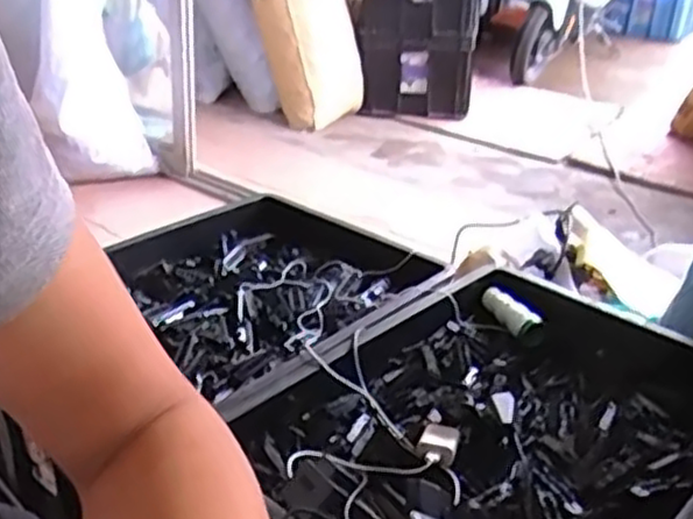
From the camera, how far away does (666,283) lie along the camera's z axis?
56.22 inches

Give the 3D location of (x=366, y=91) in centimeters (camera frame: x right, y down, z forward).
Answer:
(7.1, -61.0, 287.1)

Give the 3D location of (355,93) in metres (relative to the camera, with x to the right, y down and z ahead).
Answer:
(0.033, -0.604, 2.879)

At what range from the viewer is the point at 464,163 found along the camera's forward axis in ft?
8.404

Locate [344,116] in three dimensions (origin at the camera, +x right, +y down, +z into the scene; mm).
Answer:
(-9, -524, 2903)

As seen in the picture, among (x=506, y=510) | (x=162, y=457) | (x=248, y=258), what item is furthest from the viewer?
(x=248, y=258)

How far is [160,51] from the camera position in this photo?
2.516 meters

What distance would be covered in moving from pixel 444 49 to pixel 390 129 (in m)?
0.331

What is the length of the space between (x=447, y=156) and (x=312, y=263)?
147.3 cm

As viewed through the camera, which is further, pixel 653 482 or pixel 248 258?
pixel 248 258

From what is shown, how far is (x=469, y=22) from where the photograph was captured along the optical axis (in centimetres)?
274.7

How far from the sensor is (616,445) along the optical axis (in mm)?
924

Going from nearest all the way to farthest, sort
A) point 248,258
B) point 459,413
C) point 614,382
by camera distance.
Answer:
point 459,413
point 614,382
point 248,258

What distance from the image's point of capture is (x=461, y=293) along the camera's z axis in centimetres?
117.6

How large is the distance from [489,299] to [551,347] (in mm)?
118

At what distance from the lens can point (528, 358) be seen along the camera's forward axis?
3.526ft

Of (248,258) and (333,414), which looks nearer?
(333,414)

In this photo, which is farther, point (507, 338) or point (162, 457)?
point (507, 338)

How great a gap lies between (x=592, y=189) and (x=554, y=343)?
4.590ft

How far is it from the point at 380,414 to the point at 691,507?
32.6cm

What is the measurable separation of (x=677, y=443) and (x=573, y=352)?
0.182 metres

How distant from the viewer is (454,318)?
109.3cm

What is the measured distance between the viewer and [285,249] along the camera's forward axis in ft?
4.184
